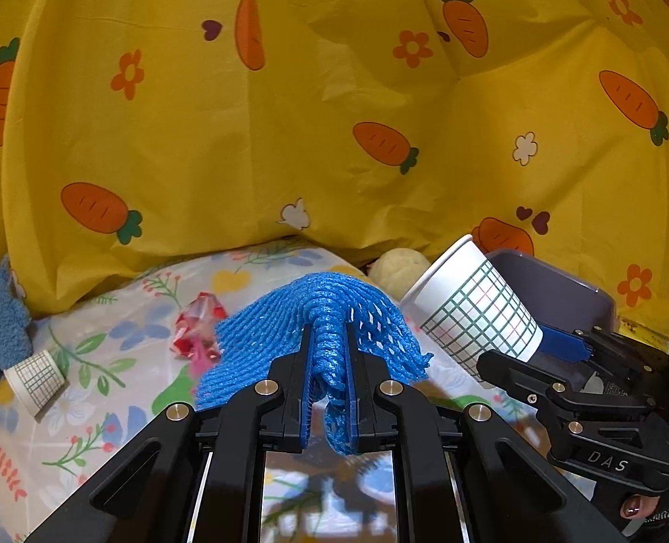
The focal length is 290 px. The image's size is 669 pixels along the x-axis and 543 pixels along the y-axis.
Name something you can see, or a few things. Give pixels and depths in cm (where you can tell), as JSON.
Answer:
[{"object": "shiny red wrapper", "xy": [200, 328], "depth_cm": 28.8}, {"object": "flower sheet", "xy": [96, 378], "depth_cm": 24.9}, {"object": "small paper cup", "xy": [35, 379]}]

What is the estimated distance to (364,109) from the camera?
494 millimetres

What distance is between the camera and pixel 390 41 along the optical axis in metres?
0.407

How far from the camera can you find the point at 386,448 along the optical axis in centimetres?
6.6

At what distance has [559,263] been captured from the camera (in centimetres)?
46.1

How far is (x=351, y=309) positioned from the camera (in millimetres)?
128

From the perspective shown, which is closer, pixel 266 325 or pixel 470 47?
pixel 266 325

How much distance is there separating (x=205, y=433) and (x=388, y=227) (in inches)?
23.92

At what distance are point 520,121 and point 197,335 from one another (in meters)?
0.654

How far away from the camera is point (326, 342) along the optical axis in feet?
0.358

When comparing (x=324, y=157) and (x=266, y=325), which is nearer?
(x=266, y=325)

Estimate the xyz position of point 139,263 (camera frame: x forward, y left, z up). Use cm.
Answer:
(43.3, 35.0, 1.2)

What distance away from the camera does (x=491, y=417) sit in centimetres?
6.3

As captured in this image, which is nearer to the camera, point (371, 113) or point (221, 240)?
point (221, 240)

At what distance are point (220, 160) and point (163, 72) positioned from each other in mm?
163

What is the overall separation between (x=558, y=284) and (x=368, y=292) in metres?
0.431

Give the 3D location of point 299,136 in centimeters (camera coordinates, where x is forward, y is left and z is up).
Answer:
(44.1, 5.8, 22.5)

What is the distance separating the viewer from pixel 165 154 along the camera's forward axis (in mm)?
343
